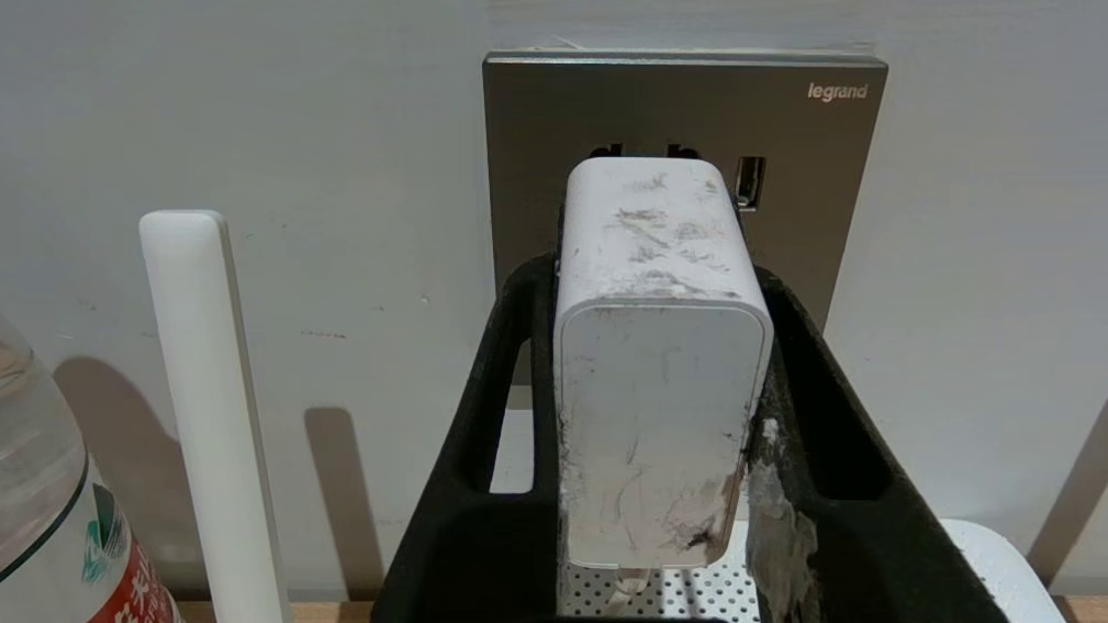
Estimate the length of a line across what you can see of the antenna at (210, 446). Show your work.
Actual size ≈ 1.4 cm
Endpoints: (182, 452), (261, 437)
Size in pixels = √((261 − 182)² + (452 − 437)²) = 80 px
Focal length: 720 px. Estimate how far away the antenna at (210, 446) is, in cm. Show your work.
Distance from the camera = focal length × actual size ÷ size in pixels = 720 × 1.4 ÷ 80 = 12.6 cm
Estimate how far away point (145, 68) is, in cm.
15.5
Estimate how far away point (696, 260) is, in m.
0.102
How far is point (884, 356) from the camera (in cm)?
20.0
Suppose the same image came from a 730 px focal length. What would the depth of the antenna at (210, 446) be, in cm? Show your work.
Distance from the camera = focal length × actual size ÷ size in pixels = 730 × 1.4 ÷ 80 = 12.8 cm
